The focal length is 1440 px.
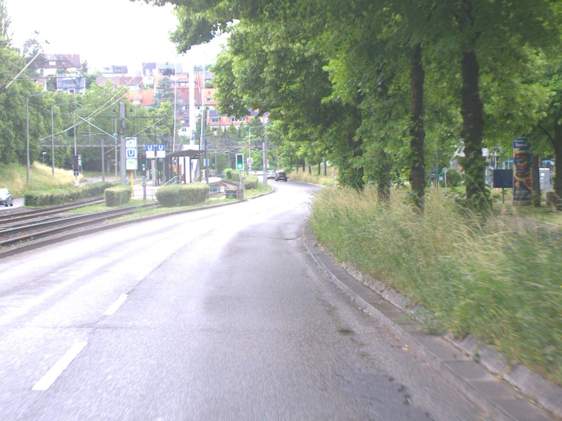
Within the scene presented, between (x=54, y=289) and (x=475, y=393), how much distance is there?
445 inches

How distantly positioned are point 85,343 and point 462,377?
430 cm

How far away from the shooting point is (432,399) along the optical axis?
10942 millimetres

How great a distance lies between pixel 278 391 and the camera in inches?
439

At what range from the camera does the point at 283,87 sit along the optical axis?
4246cm

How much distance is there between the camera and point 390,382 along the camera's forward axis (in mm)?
11727

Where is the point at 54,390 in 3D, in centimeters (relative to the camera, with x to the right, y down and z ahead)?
(-172, 136, 1091)

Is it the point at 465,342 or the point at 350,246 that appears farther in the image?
the point at 350,246

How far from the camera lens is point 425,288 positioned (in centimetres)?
1678

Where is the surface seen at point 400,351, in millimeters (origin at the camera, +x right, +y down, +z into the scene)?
(1167, 1371, 14125)

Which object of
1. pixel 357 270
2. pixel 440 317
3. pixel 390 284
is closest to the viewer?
pixel 440 317

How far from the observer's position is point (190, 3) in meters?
19.1

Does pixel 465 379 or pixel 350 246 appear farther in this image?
pixel 350 246

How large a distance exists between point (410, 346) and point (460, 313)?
0.80m

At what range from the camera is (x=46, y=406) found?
9963 millimetres

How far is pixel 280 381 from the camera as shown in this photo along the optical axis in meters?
11.6

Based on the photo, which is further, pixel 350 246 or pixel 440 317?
pixel 350 246

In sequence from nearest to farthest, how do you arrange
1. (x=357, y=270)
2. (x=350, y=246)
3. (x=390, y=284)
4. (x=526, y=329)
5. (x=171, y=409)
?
(x=171, y=409), (x=526, y=329), (x=390, y=284), (x=357, y=270), (x=350, y=246)

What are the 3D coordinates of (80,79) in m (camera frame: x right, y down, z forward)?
(-7.25, -4.70, 51.87)

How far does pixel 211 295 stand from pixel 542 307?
10.7m

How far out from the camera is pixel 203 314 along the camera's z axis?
17.6m

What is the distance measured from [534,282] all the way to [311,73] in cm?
3092

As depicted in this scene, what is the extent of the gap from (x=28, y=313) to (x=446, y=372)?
22.4ft
